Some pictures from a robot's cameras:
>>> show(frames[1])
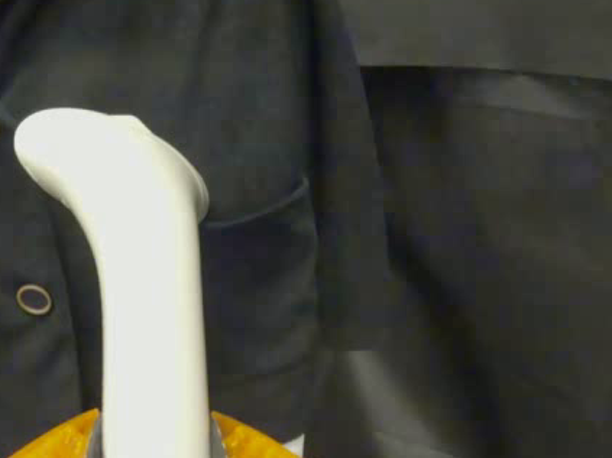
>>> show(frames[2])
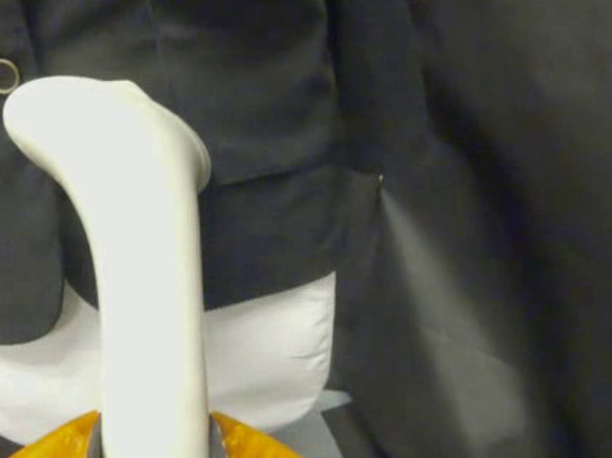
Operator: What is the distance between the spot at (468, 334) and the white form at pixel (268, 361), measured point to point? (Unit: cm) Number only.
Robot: 55.3
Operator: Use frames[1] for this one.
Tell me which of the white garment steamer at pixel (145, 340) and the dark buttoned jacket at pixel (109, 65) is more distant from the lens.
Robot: dark buttoned jacket
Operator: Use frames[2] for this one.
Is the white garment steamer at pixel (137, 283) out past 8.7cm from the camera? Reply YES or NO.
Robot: YES
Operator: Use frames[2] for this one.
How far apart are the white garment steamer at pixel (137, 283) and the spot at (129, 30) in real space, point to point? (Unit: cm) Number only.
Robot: 17.2
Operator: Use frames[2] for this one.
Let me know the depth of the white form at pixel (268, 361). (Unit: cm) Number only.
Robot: 34.8
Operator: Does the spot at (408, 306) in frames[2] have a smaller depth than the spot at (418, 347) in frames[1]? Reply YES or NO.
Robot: NO
